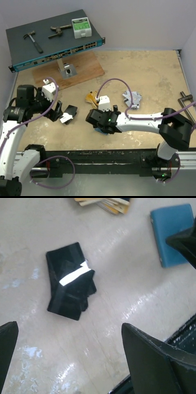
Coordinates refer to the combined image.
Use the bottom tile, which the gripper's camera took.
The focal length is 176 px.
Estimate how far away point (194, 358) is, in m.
0.079
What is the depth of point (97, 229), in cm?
31.3
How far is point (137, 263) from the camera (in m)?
0.320
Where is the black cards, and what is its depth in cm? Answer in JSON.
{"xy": [70, 282], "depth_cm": 27.8}
